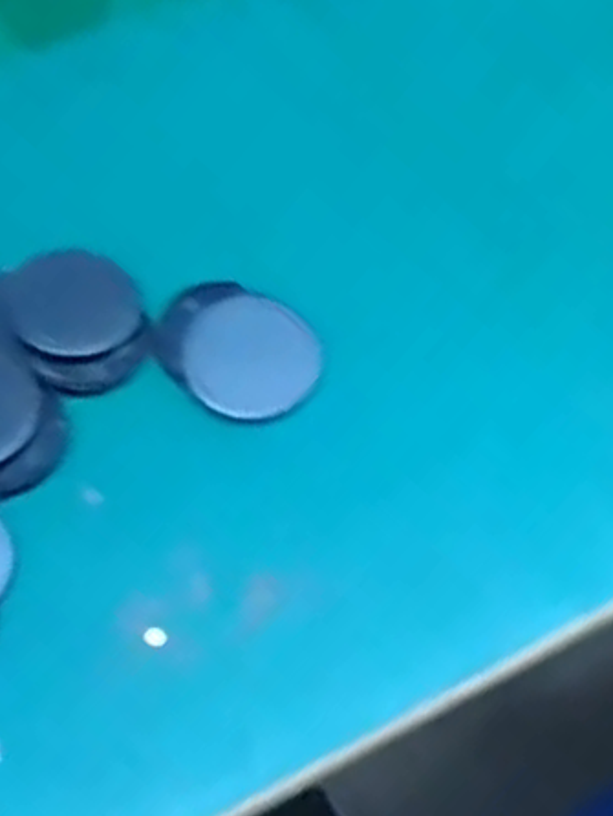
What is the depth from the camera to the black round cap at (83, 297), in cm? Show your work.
Edge pixels: (6, 301), (142, 301)
Actual size across the view ≈ 5.2 cm
Size in the image = 142 - 6 = 136 px
Focal length ≈ 1270 px
Depth = focal length × actual size / size in the image = 1270 × 5.2 / 136 = 48.6 cm
